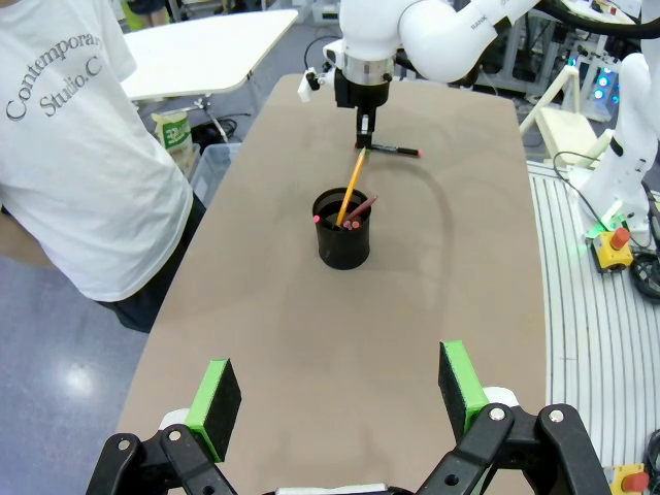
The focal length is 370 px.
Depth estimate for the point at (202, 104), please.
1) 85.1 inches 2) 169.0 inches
1) 85.1 inches
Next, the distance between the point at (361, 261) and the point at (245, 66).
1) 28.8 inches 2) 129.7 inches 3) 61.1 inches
1) 28.8 inches
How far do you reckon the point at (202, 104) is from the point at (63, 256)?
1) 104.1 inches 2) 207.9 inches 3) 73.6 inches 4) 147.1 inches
3) 73.6 inches
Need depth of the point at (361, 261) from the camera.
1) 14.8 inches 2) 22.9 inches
2) 22.9 inches
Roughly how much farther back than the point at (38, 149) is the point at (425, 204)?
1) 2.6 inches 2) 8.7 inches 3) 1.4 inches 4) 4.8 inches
2) 8.7 inches
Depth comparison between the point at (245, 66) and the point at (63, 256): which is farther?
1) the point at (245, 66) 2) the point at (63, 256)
1) the point at (245, 66)
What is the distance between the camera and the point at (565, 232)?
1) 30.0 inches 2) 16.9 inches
1) 30.0 inches
